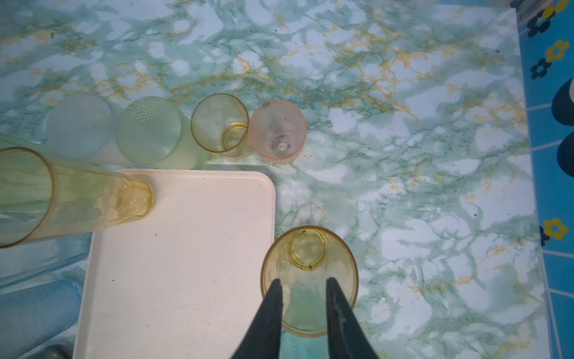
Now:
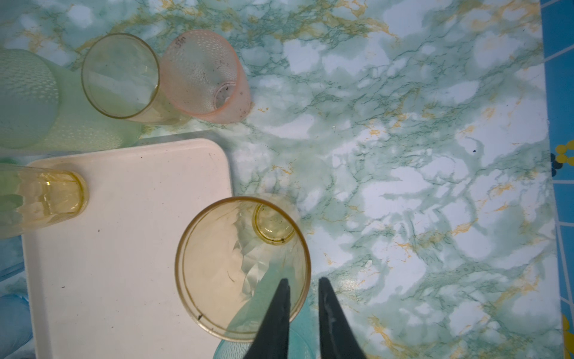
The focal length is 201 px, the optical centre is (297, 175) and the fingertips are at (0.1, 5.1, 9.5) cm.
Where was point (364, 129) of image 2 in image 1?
[386, 183]
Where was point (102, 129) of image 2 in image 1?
[191, 156]
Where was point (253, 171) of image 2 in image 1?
[293, 204]
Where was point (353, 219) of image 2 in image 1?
[372, 257]
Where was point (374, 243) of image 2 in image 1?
[388, 282]
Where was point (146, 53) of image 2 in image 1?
[240, 109]
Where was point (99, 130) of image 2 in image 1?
[190, 156]
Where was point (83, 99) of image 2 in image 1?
[190, 134]
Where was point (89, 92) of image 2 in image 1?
[193, 130]
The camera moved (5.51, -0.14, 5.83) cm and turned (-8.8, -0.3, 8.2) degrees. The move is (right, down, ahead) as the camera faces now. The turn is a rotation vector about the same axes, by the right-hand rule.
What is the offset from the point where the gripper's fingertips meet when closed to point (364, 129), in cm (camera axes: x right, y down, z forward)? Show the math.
Same point in image 1: (386, 183)
Lens distortion: small
Without the rotation = (386, 183) rotated by (8.8, 0.3, -8.2) degrees = (386, 139)
Shift in x = 386 - 364 = 22 px
Pixels from centre = 386 - 297 = 89 px
Depth = (focal length * move right - pixels from centre * move ahead) / shift = (201 * 5.51 - 89 * 5.83) / 22 = (1107.51 - 518.87) / 22 = 588.64 / 22 = 26.8 cm
Right of the camera ~ 8.9 cm
Down from the camera ~ -5.7 cm
From the fingertips = (right, down, depth) - fingertips = (8.9, -5.7, 26.8) - (0.1, 5.1, 9.5) = (8.8, -10.8, 17.3) cm
Would closing now pinch that exact spot? no
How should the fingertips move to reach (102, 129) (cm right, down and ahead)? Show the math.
Same point in image 1: (191, 156)
Lens distortion: small
Without the rotation = (191, 156) rotated by (8.8, 0.3, -8.2) degrees = (186, 140)
Shift in x = 186 - 102 = 84 px
Pixels from centre = 186 - 297 = -111 px
Depth = (focal length * move right - pixels from centre * move ahead) / shift = (201 * 5.51 - (-111) * 5.83) / 84 = (1107.51 - (-647.13)) / 84 = 1754.64 / 84 = 20.9 cm
Right of the camera ~ -20.4 cm
Down from the camera ~ -4.4 cm
From the fingertips = (right, down, depth) - fingertips = (-20.4, -4.4, 20.9) - (0.1, 5.1, 9.5) = (-20.5, -9.5, 11.4) cm
Would closing now pinch that exact spot? no
